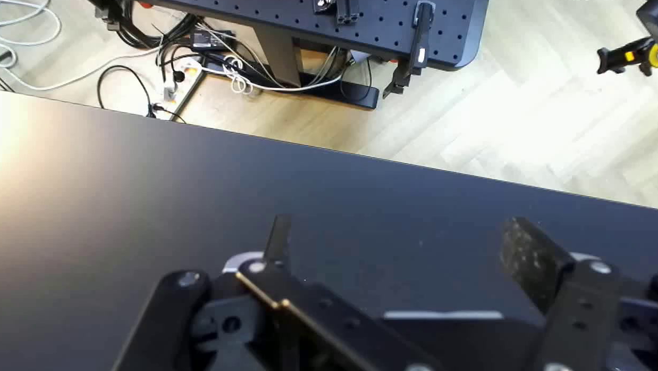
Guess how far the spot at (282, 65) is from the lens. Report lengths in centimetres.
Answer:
roughly 117.3 cm
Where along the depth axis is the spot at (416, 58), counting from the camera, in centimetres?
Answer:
roughly 58.3 cm
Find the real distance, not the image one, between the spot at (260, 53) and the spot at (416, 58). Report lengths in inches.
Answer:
roughly 40.6 in
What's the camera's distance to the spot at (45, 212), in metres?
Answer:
roughly 0.620 m
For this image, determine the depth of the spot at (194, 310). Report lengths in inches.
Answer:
roughly 3.8 in
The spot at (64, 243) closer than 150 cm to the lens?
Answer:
yes
